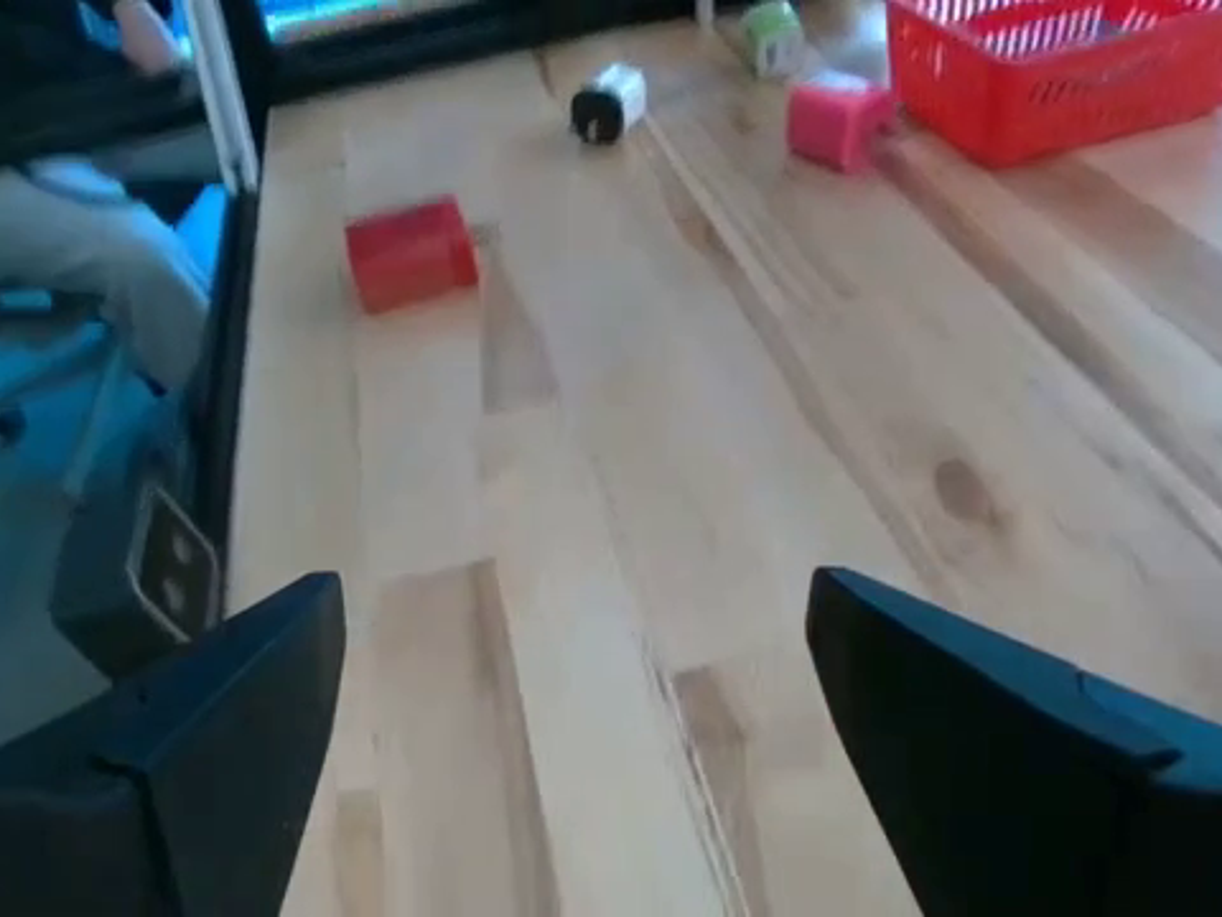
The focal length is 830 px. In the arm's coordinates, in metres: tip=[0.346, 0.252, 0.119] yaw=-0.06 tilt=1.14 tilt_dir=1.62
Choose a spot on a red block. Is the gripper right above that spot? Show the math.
Red block: at (411, 255)
Where the gripper would land: (679, 896)
Offset right in the picture ≈ -0.083 m
Offset up in the picture ≈ 0.263 m
Picture right, in the arm's axes = (cos(yaw), sin(yaw)) = (cos(-0.06), sin(-0.06)) = (0.998, -0.060)
Picture up, in the arm's axes = (-sin(yaw), cos(yaw)) = (0.060, 0.998)
Move = offset right · picture right + offset up · picture up = -0.083 · (0.998, -0.060) + 0.263 · (0.060, 0.998) = (-0.067, 0.267) m
New position = tip + move = (0.346, 0.252) + (-0.067, 0.267) = (0.279, 0.519) m
Distance to move = √((-0.067)² + 0.267²) = 0.275 m
Lined up (within 0.02 m)? 0.275 ≥ 0.02, so no
